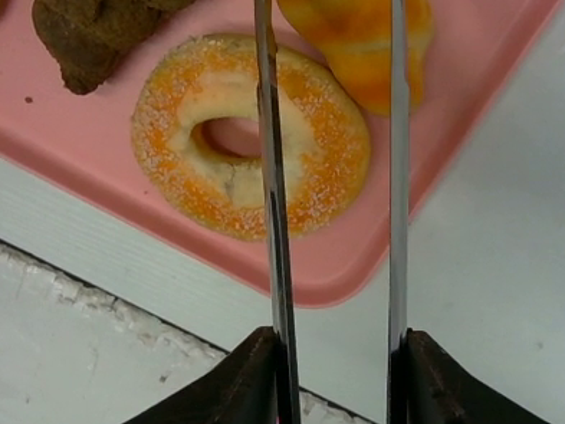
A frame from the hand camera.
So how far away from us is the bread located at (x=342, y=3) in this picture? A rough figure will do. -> about 20 centimetres
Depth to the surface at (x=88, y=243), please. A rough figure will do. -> about 30 centimetres
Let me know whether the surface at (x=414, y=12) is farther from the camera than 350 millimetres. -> no
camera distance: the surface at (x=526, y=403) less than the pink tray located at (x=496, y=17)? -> no
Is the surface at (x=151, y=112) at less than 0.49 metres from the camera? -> yes
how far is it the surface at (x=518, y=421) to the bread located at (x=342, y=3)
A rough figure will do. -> about 16 centimetres
